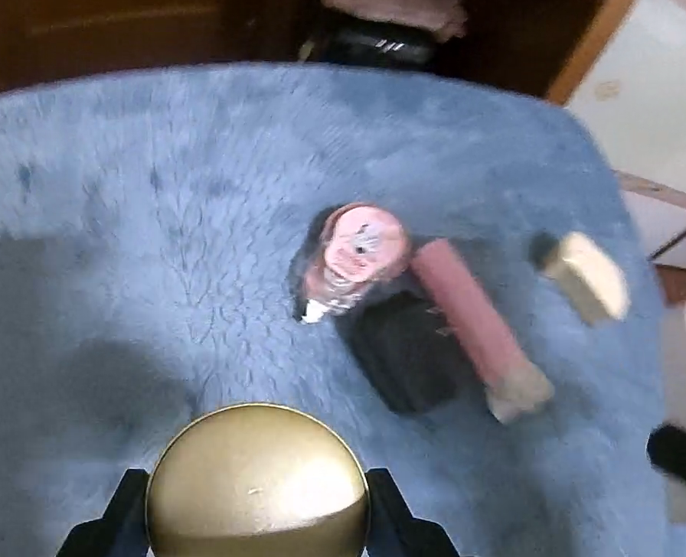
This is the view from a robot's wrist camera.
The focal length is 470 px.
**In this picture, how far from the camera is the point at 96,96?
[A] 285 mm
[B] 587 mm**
A

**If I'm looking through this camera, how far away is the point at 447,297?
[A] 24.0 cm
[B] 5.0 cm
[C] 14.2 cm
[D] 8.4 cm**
A

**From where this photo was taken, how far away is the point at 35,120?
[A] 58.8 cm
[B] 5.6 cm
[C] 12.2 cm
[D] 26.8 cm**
D

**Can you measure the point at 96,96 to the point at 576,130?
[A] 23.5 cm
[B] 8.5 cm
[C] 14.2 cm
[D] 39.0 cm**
D

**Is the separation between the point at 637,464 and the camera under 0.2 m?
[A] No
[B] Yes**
A

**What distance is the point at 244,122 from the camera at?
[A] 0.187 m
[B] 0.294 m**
B

